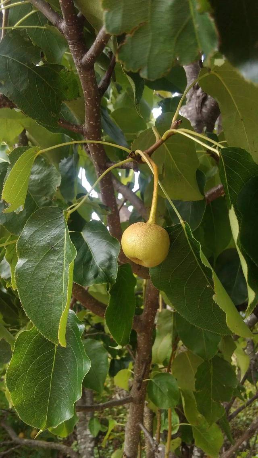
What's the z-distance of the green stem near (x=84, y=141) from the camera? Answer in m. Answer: Approximately 0.39 metres.
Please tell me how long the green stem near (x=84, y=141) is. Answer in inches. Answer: Probably 3 inches.
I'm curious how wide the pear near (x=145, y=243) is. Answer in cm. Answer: About 3 centimetres.
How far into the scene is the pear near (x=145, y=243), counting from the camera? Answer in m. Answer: Estimated at 0.32 metres.
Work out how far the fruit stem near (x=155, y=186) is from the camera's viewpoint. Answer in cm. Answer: 33 centimetres, roughly.
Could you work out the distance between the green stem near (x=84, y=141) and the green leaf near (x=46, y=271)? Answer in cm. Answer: It's about 12 centimetres.
